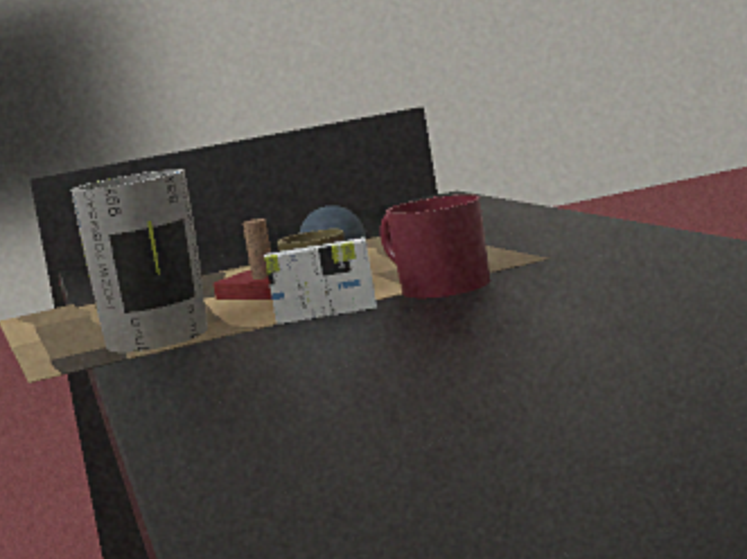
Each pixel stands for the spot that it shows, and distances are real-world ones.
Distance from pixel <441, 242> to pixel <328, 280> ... 8.9 cm
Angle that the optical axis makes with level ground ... 11 deg
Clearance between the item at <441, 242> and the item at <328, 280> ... 2.6 cm
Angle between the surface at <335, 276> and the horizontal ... 90 deg
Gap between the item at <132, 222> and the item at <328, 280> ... 5.3 cm
